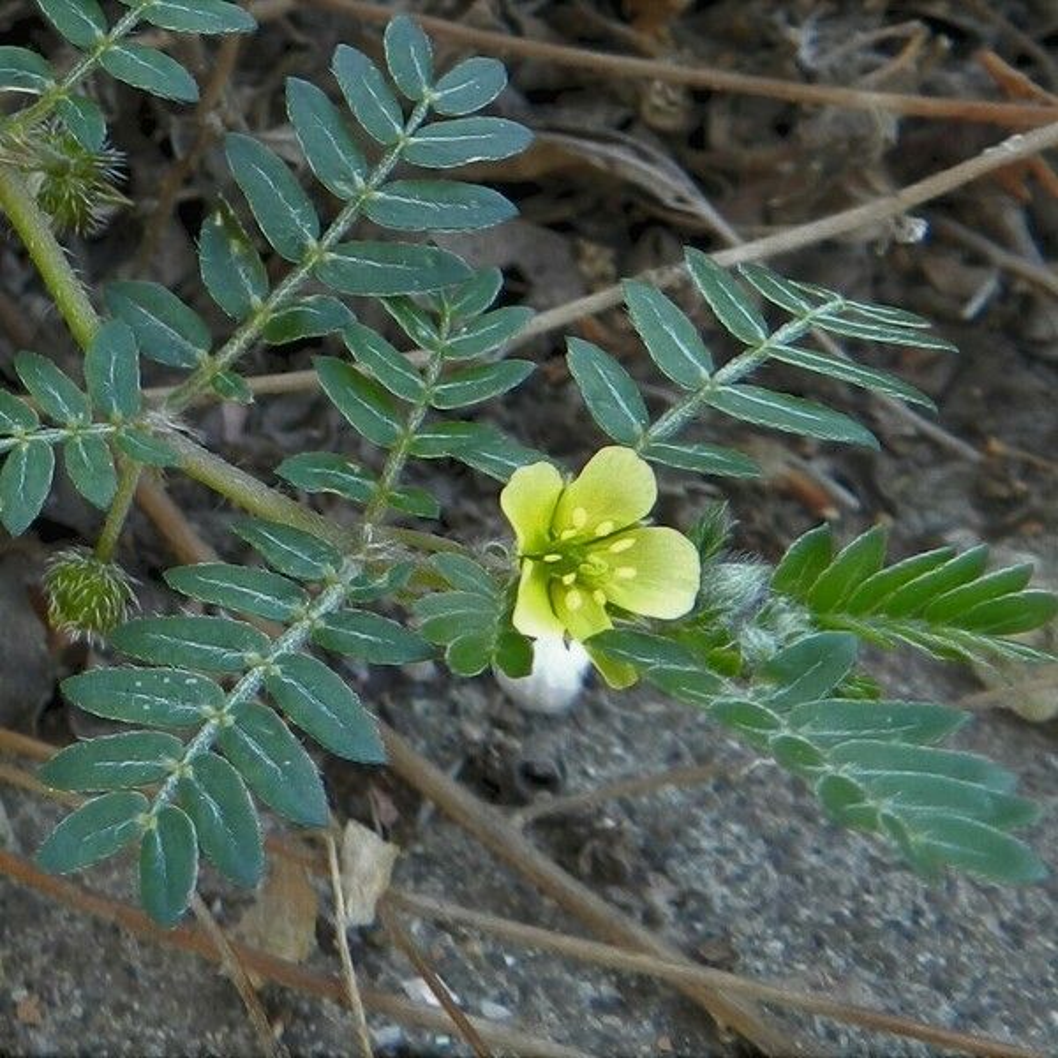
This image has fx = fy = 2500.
The yellow flower measures 1.3 centimeters across.
The yellow petal near 605,496 appears at a camera distance of 14.3 centimeters.
The distance from the camera to the green stem near 732,374 is 14.9 centimeters.
